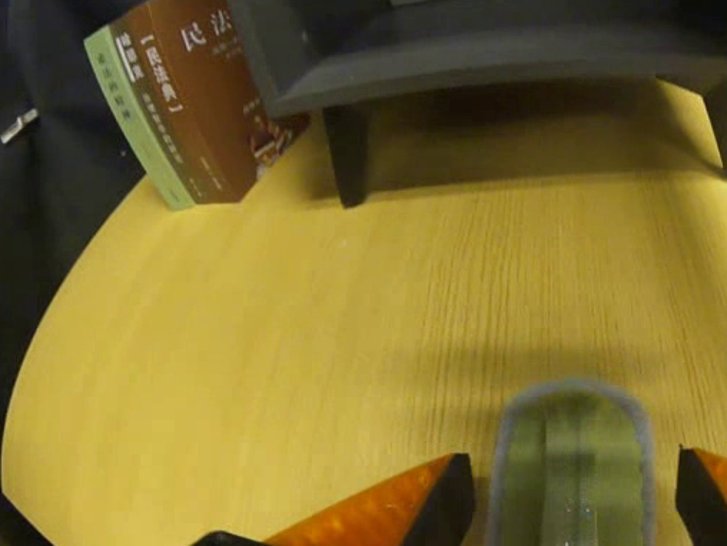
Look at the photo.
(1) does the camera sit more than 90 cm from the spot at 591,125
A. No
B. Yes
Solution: A
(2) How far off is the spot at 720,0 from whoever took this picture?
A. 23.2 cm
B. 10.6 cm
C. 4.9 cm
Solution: A
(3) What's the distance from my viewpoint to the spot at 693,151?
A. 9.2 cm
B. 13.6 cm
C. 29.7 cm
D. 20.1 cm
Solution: C
